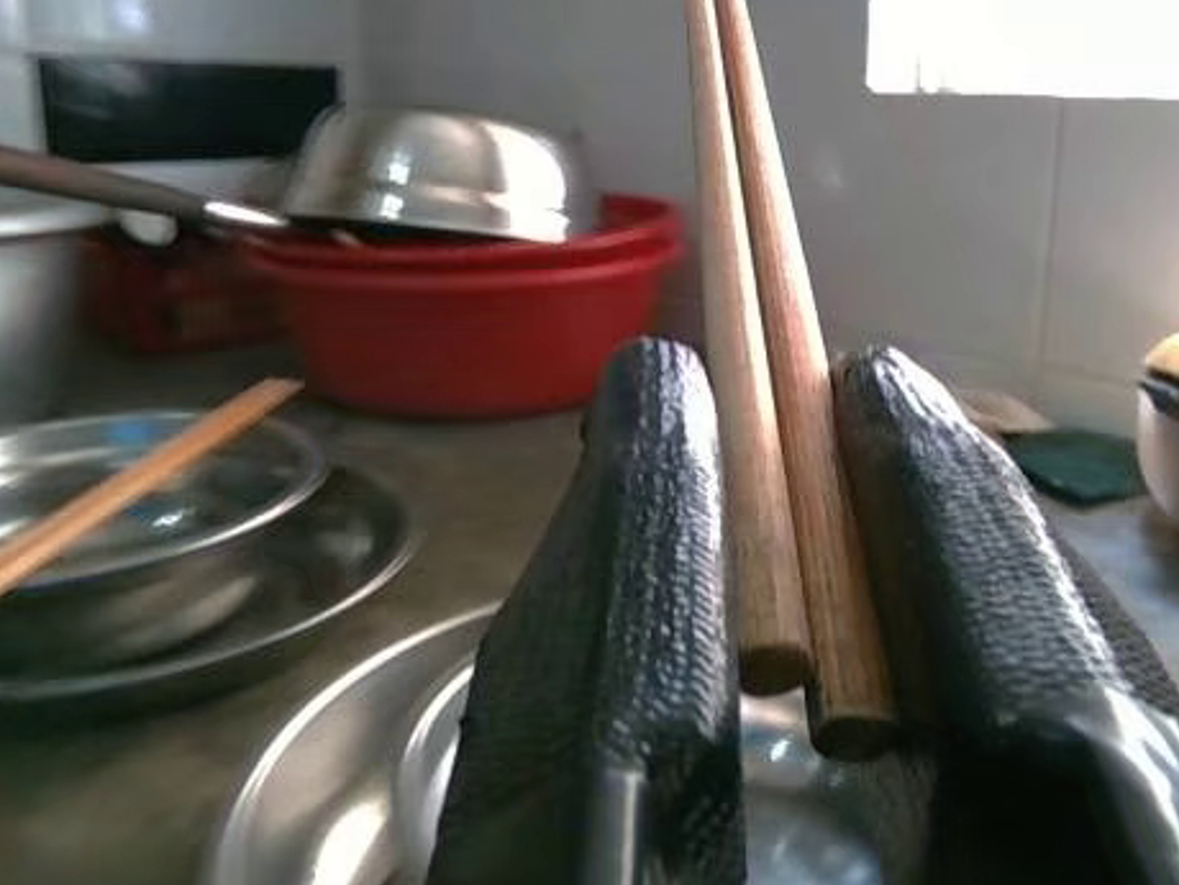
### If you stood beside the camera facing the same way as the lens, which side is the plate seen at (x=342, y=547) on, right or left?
left

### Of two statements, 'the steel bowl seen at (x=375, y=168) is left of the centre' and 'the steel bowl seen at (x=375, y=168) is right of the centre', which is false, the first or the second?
the second

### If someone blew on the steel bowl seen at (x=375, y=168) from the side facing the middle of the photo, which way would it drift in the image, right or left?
left

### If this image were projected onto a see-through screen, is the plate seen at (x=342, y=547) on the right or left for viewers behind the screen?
right

